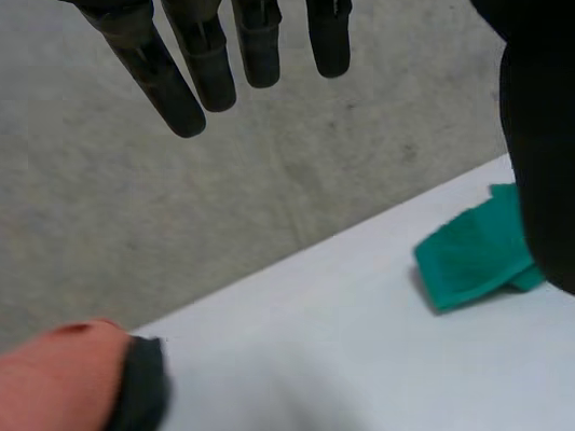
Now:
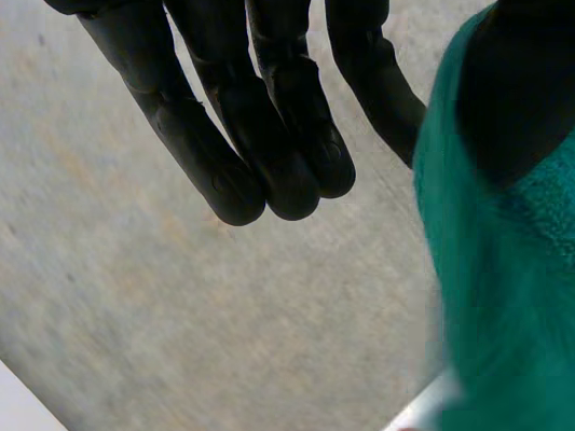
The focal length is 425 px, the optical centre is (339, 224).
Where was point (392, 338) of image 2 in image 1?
[173, 232]
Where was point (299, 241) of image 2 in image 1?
[79, 68]
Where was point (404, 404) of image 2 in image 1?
[164, 313]
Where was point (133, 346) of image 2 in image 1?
out of view
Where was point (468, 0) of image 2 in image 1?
out of view
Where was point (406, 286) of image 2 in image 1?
[211, 177]
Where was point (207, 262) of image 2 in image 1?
out of view
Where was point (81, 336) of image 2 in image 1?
out of view
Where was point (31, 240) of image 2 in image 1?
out of view
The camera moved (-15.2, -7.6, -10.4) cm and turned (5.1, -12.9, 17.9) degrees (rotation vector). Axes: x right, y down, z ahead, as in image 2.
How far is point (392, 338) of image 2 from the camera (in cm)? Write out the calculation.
Match in image 1: (173, 232)
Lens distortion: small
With the camera's turn undone = (173, 232) rotated by (-5.1, 12.9, -17.9) degrees = (289, 302)
Shift in x = 289 - 392 = -103 px
Pixels from centre = 289 - 339 = -50 px
Depth = (focal length * move right - pixels from centre * move ahead) / shift = (425 * (-15.2) - (-50) * (-10.4)) / (-103) = (-6460 - 520) / (-103) = -6980 / (-103) = 67.8 cm
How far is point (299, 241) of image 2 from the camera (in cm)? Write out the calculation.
Match in image 1: (79, 68)
Lens distortion: small
With the camera's turn undone = (79, 68) rotated by (-5.1, 12.9, -17.9) degrees = (174, 185)
Shift in x = 174 - 299 = -125 px
Pixels from centre = 174 - 339 = -165 px
Depth = (focal length * move right - pixels from centre * move ahead) / shift = (425 * (-15.2) - (-165) * (-10.4)) / (-125) = (-6460 - 1716) / (-125) = -8176 / (-125) = 65.4 cm
